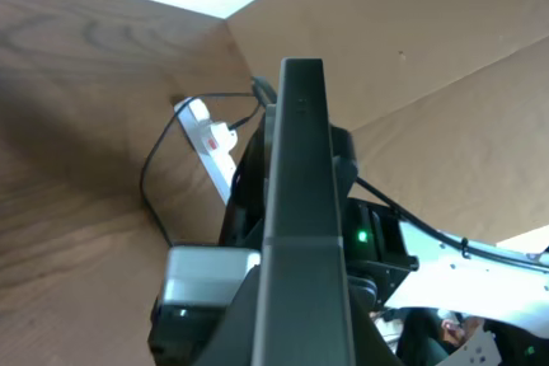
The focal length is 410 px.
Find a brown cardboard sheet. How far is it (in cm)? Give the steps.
Location: (528, 146)
Endpoints: (474, 74), (546, 224)
Size in the image = sqrt((546 - 474)^2 + (224 - 74)^2) = 166 px
True size: about 38.7 cm
Distance from the camera = focal length * true size / size in the image = 410 * 38.7 / 166 = 95.6 cm
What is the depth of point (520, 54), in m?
0.893
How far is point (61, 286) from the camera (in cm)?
37.4
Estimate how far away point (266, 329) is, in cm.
6.4
